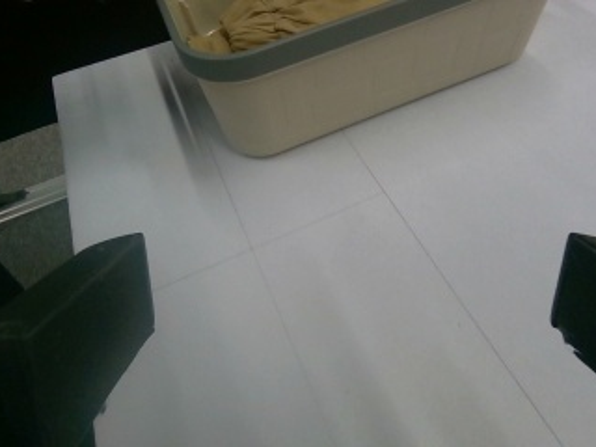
Judging by eye, the point at (190, 196) is 28.1 cm from the camera.
For the point at (548, 377) versus the point at (462, 99), the deeper object is the point at (462, 99).
The depth of the point at (274, 377) is 20.9 cm.
